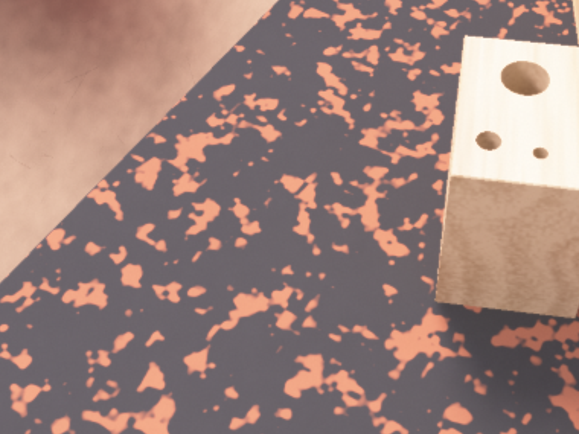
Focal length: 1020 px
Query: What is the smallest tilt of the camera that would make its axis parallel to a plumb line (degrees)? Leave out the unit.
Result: 38
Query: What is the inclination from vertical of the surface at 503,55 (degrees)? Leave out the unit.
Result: 89
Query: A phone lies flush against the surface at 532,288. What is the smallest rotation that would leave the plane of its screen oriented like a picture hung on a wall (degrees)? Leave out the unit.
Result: 0
